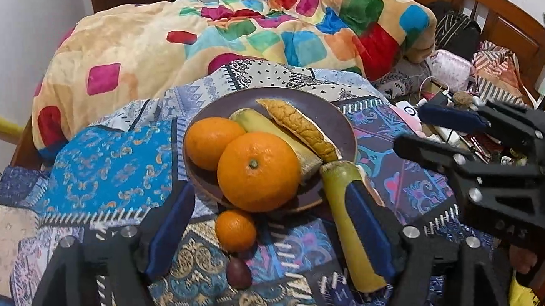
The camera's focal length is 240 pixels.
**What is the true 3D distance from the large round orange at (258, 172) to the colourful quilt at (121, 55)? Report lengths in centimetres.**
52.9

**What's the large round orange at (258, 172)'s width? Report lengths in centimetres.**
6.4

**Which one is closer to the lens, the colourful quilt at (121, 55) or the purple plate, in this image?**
purple plate

